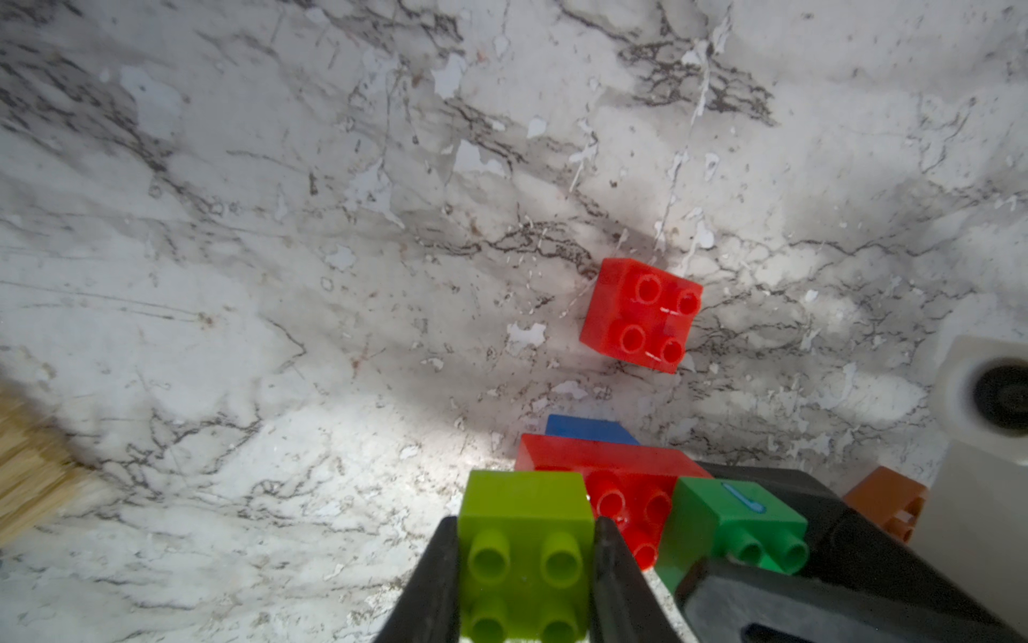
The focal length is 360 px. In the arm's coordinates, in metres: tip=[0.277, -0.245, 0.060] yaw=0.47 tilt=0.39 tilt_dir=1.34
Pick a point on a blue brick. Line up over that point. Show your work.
Blue brick: at (562, 425)
Spot straight below the gripper: (519, 532)
Error right in the image ≈ 0.027 m
Error up in the image ≈ 0.009 m
Image right, in the arm's axes = (cos(yaw), sin(yaw)) = (cos(0.47), sin(0.47)) = (0.892, 0.453)
Image up, in the arm's axes = (-sin(yaw), cos(yaw)) = (-0.453, 0.892)
Move = error right * image right + error up * image up = 0.027 * (0.892, 0.453) + 0.009 * (-0.453, 0.892) = (0.020, 0.020) m
New position = tip + move = (0.277, -0.245) + (0.020, 0.020) = (0.297, -0.225) m
Distance to move = sqrt(0.020^2 + 0.020^2) = 0.028 m
Lined up already (within 0.02 m)? 0.028 >= 0.02, so no
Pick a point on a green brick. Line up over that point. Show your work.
Green brick: at (726, 521)
Spot straight below the gripper: (519, 532)
Error right in the image ≈ 0.053 m
Error up in the image ≈ 0.002 m
Image right, in the arm's axes = (cos(yaw), sin(yaw)) = (cos(0.47), sin(0.47)) = (0.892, 0.453)
Image up, in the arm's axes = (-sin(yaw), cos(yaw)) = (-0.453, 0.892)
Move = error right * image right + error up * image up = 0.053 * (0.892, 0.453) + 0.002 * (-0.453, 0.892) = (0.046, 0.026) m
New position = tip + move = (0.277, -0.245) + (0.046, 0.026) = (0.323, -0.219) m
Distance to move = sqrt(0.046^2 + 0.026^2) = 0.053 m
Lined up already (within 0.02 m)? 0.053 >= 0.02, so no
